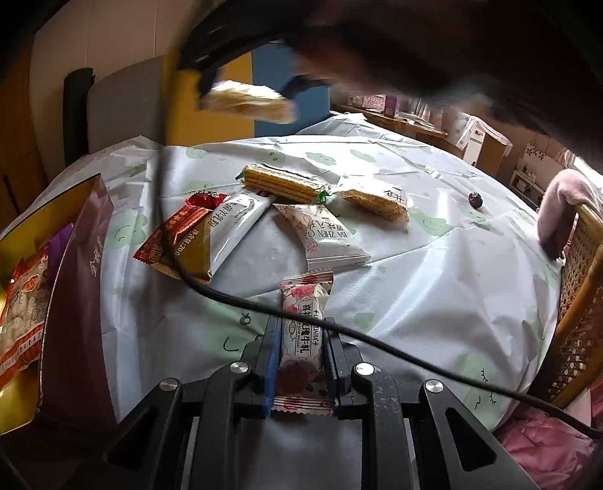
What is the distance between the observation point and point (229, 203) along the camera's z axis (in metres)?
0.191

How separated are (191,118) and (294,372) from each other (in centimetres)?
96.7

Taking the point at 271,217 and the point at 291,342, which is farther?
the point at 271,217

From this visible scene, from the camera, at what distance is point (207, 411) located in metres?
0.051

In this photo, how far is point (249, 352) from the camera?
8.6 cm

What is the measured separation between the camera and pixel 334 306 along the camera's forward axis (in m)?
0.138

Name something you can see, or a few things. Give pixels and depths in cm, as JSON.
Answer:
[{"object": "rose nougat bar", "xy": [304, 332], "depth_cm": 10.5}]

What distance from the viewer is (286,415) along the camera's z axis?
9.0 cm

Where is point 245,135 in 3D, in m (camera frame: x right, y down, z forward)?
(-0.222, -0.526, 0.835)

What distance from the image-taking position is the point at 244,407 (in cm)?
6.1

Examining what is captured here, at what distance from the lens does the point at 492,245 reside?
0.214 metres

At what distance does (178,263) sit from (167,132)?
2.893 ft

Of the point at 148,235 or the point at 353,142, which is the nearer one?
the point at 148,235

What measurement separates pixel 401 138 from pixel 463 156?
1.121 m

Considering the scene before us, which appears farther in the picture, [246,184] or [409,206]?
[409,206]

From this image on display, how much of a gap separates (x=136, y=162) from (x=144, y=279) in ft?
1.086

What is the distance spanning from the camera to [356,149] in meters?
0.416

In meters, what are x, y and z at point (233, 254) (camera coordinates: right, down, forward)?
(-0.048, -0.007, 0.164)
